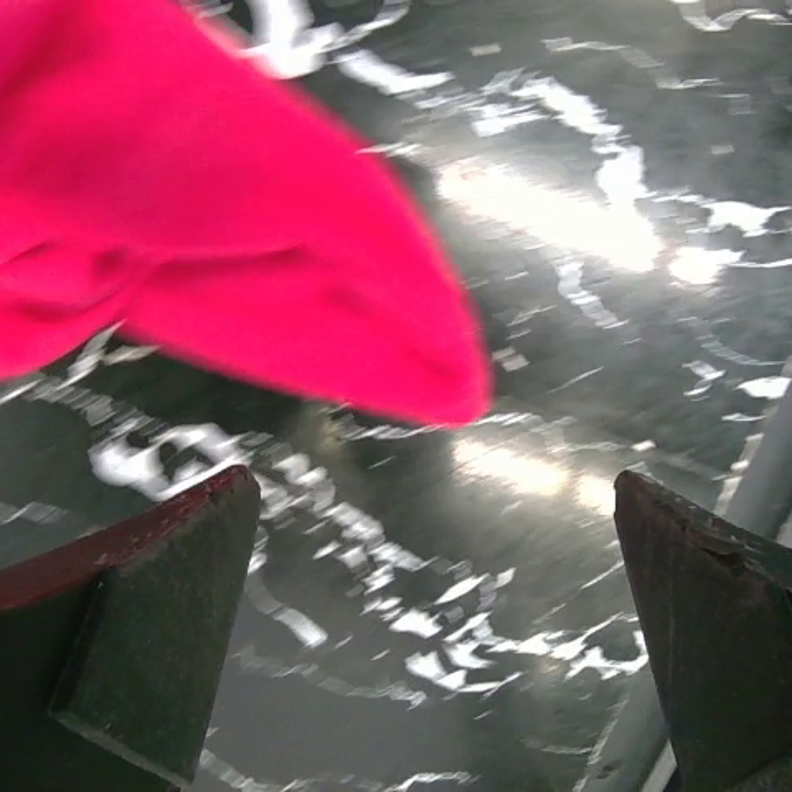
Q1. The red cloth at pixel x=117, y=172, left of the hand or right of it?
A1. left

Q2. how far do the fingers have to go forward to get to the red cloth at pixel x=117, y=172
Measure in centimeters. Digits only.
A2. 6.0

